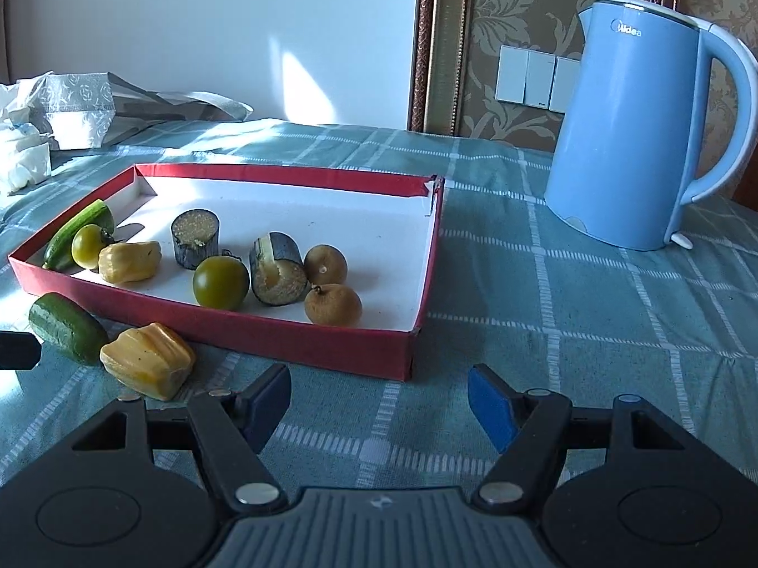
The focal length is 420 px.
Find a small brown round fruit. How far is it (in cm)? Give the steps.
Position in the image: (329, 304)
Edge pixels: (304, 303), (361, 306)
Apparent size = √((361 - 304)² + (306 - 303)²) = 57 px
Real size ≈ 3.1 cm
Distance = focal length · real size / apparent size = 420 · 3.1 / 57 = 22.8 cm
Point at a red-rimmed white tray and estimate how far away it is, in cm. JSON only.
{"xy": [382, 219], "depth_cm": 34.3}
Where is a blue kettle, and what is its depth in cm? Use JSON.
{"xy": [628, 144], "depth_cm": 31.2}
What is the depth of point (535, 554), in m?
0.042
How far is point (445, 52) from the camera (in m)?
0.562
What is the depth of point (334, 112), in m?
0.745
